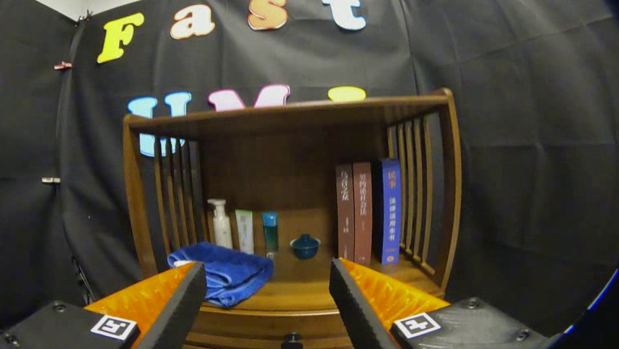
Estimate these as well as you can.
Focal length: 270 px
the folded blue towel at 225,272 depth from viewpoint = 43.8 cm
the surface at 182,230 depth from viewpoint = 57.0 cm
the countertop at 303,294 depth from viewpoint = 45.9 cm
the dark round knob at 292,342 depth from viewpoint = 36.0 cm
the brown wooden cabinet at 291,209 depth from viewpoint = 73.7 cm
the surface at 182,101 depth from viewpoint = 103.4 cm
